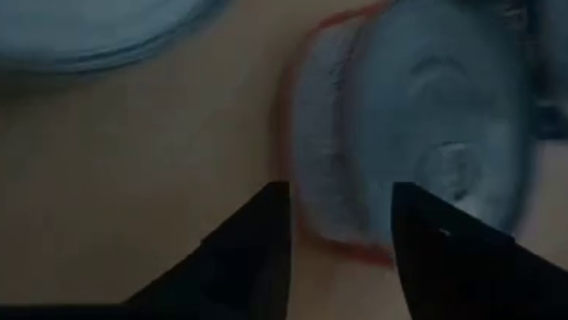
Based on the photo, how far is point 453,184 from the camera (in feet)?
0.46

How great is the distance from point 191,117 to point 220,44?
0.071ft

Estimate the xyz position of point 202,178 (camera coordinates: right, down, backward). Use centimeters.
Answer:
(-2.1, 0.5, -13.0)

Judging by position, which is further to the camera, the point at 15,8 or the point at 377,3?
the point at 377,3

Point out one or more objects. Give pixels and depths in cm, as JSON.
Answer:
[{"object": "red-labelled tin", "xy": [420, 152], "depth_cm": 13.2}]

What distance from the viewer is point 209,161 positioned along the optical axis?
0.429 ft

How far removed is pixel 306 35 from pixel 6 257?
0.10m

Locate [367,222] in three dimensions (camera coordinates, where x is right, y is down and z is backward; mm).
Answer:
(21, 15, -124)

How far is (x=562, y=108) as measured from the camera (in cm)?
18.0

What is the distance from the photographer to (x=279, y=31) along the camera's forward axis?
5.64 inches

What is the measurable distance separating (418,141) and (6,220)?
0.10 metres

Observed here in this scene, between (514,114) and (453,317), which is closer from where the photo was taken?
(453,317)

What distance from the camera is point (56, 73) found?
0.282ft

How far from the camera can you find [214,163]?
0.13 m

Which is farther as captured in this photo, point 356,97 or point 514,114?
point 514,114

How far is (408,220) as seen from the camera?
0.302 feet

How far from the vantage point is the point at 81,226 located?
0.370ft

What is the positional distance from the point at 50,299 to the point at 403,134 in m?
0.09
